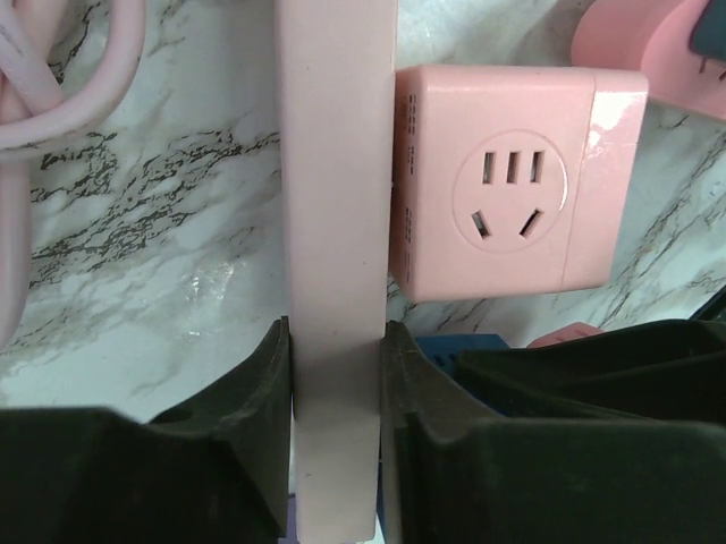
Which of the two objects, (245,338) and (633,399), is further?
(245,338)

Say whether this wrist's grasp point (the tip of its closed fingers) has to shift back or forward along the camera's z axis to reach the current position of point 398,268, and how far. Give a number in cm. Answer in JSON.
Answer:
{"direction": "back", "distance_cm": 2.7}

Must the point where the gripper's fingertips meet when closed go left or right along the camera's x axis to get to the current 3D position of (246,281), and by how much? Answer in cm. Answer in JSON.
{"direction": "left", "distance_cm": 4.0}

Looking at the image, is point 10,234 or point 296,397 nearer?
point 296,397

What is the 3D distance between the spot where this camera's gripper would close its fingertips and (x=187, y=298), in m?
0.064

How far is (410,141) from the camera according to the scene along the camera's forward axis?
0.105m

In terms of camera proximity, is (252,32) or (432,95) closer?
(432,95)

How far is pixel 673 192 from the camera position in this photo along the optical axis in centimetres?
23.7

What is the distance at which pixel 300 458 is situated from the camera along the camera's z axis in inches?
3.41

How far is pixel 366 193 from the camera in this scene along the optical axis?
4.17 inches

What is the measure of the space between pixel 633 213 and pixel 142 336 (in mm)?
243

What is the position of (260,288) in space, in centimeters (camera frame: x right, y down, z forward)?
(-4.2, 0.4, 17.6)

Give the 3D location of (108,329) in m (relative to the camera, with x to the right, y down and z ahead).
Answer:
(-0.094, 0.019, 0.161)

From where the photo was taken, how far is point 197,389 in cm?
18.7

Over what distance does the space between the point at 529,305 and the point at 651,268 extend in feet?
0.289

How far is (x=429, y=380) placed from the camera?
0.307 feet

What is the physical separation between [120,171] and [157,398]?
9.4 centimetres

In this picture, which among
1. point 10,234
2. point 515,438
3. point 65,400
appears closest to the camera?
point 515,438

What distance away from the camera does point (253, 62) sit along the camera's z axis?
0.455ft

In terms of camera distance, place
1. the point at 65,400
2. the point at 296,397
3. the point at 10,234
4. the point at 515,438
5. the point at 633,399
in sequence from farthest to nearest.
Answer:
the point at 65,400, the point at 633,399, the point at 10,234, the point at 296,397, the point at 515,438

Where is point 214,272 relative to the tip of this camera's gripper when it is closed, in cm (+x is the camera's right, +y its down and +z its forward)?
(-5.0, -2.1, 1.7)

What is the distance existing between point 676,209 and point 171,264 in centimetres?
25.9

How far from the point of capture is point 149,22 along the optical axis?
12.5 centimetres

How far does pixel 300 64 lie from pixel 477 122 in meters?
0.042

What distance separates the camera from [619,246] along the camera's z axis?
0.794 feet

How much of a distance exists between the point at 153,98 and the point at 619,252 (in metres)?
0.236

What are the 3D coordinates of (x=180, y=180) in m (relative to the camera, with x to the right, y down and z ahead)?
(-0.062, -0.032, 0.147)
